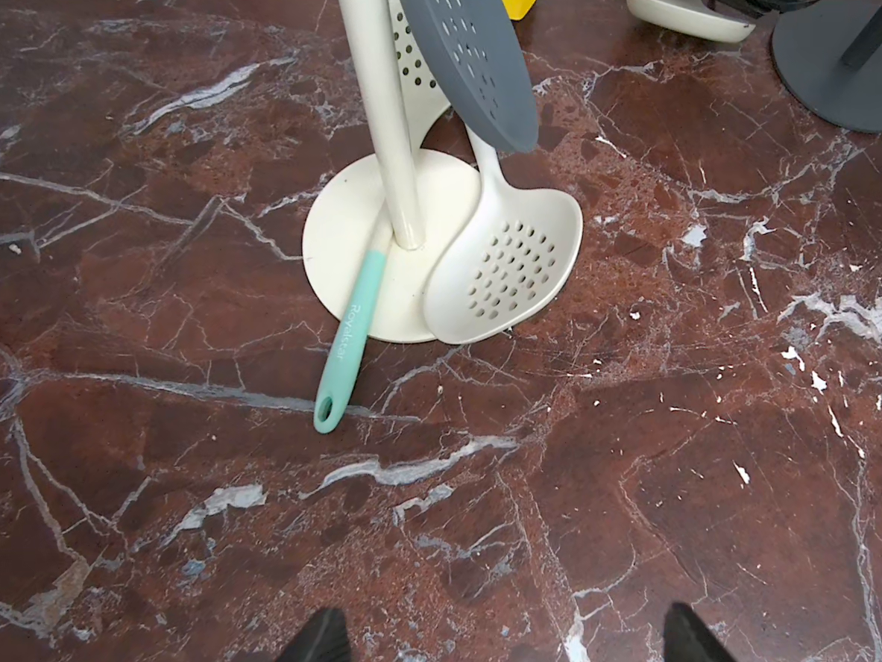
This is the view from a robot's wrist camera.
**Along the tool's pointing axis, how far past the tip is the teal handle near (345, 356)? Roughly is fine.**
20 centimetres more.

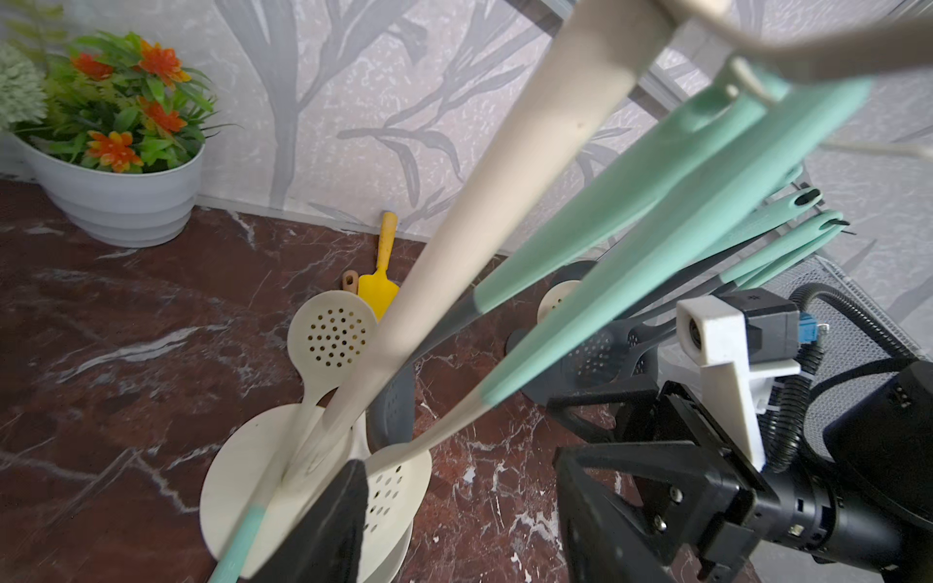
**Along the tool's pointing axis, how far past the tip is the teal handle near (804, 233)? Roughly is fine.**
25 centimetres more.

